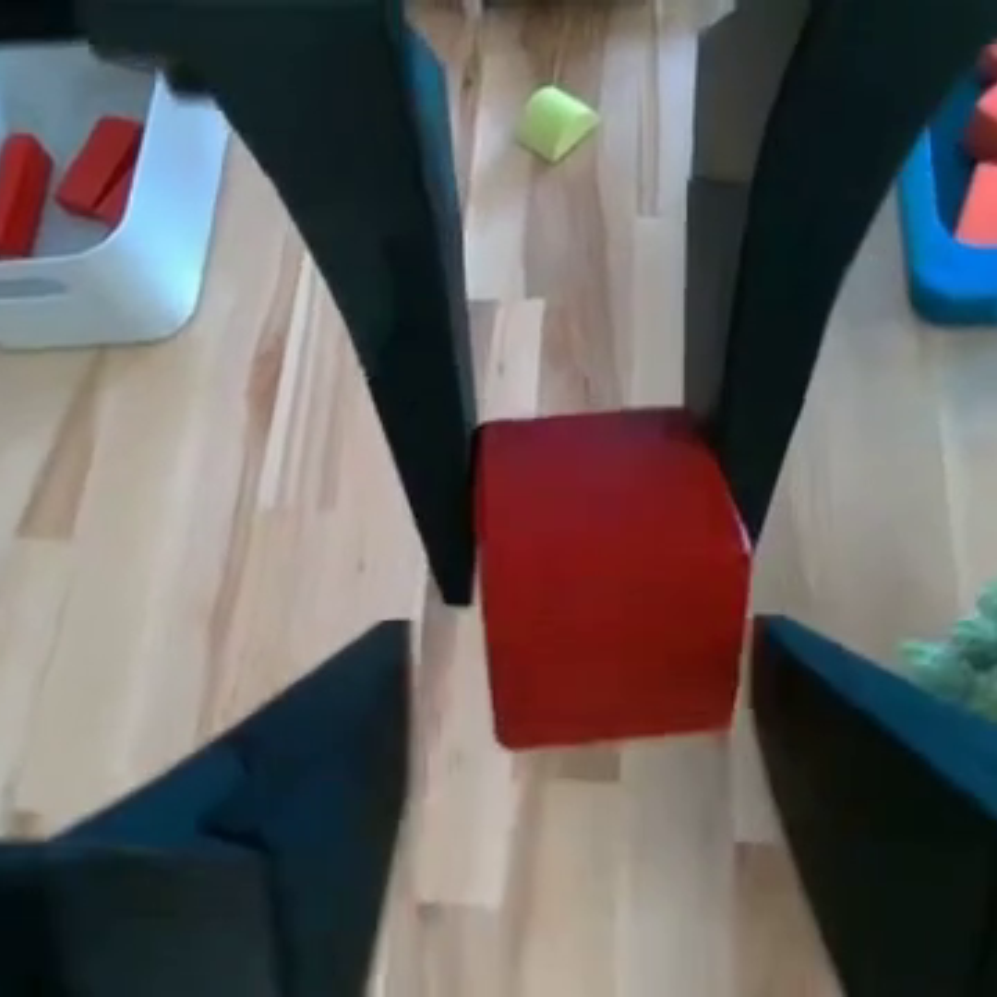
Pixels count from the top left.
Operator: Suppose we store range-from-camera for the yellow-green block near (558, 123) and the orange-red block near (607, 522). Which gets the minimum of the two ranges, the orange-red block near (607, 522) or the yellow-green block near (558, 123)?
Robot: the orange-red block
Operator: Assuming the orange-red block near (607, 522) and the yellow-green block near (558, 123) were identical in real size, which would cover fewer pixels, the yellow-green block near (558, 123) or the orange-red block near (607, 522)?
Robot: the yellow-green block
